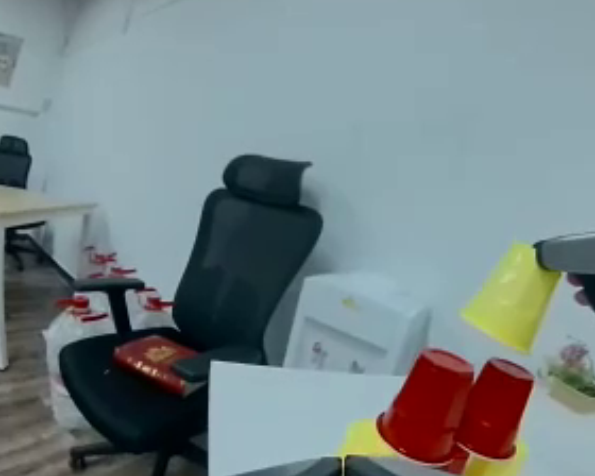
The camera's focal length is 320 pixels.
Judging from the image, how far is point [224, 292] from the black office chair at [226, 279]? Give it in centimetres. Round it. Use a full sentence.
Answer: The vector from point [224, 292] to the black office chair at [226, 279] has a length of 4 cm.
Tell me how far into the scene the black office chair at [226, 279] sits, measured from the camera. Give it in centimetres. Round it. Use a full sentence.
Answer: In camera coordinates, the black office chair at [226, 279] has a depth of 111 cm.
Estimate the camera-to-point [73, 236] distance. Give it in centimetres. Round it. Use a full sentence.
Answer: The range from the camera to point [73, 236] is 257 cm.
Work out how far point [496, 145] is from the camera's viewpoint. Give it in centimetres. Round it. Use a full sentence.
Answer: From where the picture was taken, point [496, 145] is about 86 cm away.
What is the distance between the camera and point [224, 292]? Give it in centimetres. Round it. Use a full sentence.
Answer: From the viewpoint of this photo, point [224, 292] is 110 cm away.
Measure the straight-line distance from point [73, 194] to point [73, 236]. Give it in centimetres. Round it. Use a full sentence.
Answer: From point [73, 194] to point [73, 236] it is 36 cm.
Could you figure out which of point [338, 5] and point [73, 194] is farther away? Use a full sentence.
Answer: Comparing point [338, 5] with point [73, 194], the object at greater depth is point [73, 194].
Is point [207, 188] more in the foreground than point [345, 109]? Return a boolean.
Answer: False
